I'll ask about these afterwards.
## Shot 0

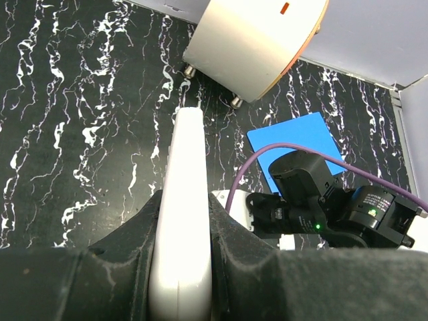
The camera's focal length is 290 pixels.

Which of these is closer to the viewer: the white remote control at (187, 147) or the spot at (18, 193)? white remote control at (187, 147)
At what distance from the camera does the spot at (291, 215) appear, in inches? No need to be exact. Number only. 16
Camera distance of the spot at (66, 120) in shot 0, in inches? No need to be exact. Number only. 20
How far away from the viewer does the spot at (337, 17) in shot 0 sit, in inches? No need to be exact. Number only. 29
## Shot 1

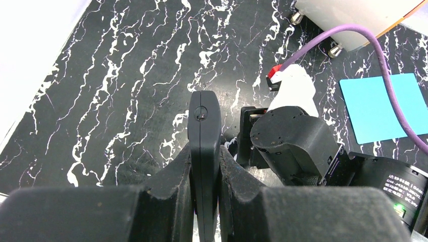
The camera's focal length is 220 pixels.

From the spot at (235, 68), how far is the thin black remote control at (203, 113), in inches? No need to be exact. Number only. 16
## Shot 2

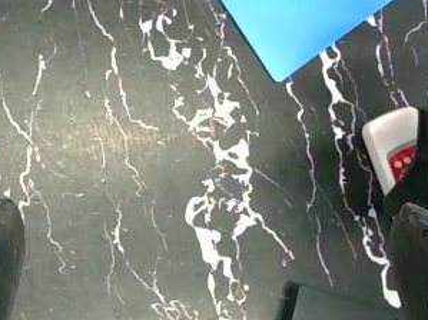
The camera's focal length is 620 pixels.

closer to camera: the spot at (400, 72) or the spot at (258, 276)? spot at (258, 276)
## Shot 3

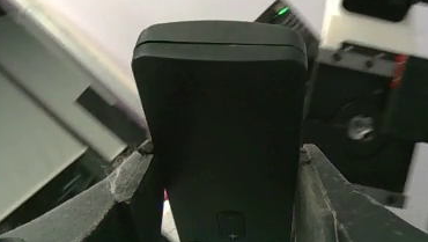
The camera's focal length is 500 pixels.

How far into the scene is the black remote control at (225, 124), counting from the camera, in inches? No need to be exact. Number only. 5
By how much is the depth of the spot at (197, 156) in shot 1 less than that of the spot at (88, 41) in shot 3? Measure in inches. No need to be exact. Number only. 33
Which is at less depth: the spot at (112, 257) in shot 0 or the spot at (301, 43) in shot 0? spot at (112, 257) in shot 0
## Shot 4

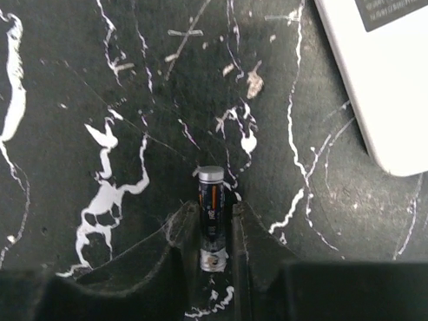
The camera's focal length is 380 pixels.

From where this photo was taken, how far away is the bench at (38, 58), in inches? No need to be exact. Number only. 6
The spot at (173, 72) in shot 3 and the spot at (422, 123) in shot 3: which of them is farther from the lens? spot at (422, 123) in shot 3
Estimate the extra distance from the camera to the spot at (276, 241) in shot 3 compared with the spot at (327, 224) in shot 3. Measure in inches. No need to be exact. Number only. 3
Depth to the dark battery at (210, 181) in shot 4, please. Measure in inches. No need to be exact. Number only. 6
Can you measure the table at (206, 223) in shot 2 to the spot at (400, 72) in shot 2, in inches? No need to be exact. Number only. 8
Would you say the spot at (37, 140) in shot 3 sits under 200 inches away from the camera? yes
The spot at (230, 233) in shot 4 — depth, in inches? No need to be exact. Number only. 6
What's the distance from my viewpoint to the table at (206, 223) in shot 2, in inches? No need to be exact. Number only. 17
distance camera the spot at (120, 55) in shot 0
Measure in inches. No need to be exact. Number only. 23
